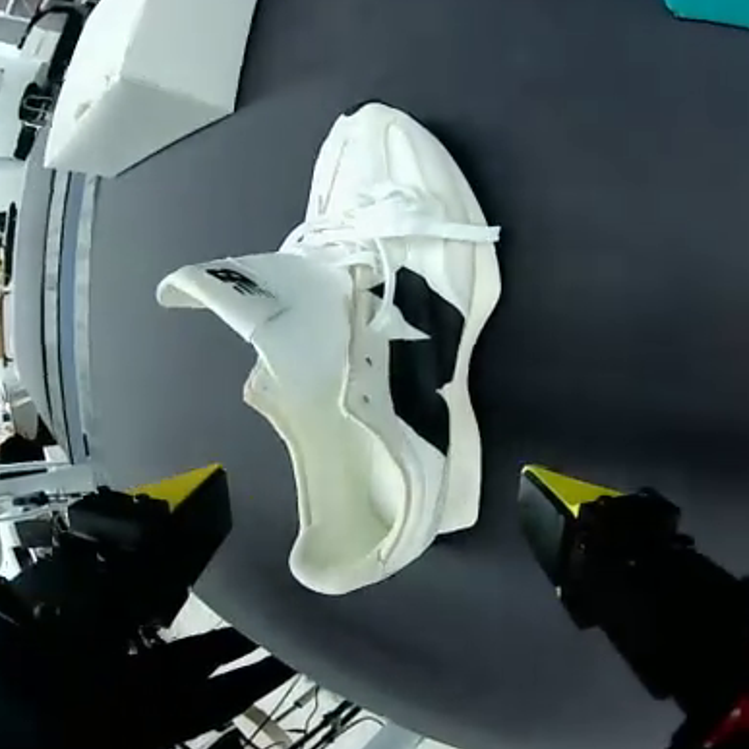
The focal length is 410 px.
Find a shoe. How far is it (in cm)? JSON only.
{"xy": [384, 432], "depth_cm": 17.7}
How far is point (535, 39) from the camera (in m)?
0.207
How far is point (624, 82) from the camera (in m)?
0.180
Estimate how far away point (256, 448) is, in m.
0.376
